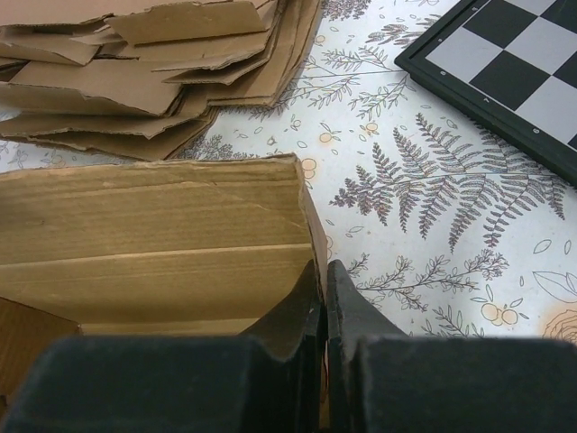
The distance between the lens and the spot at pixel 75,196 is 125 millimetres.
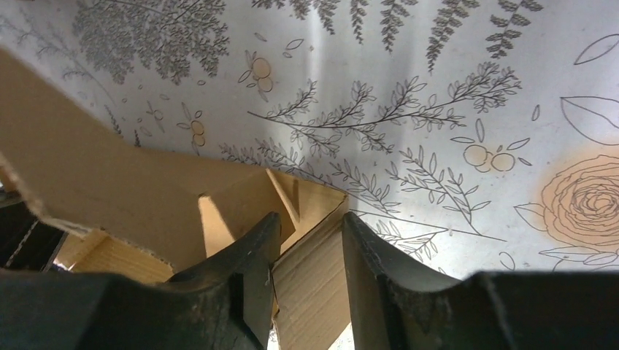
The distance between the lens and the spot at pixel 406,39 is 122 millimetres.
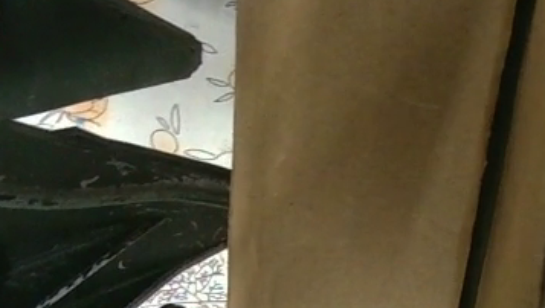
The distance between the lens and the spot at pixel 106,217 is 141 millimetres.
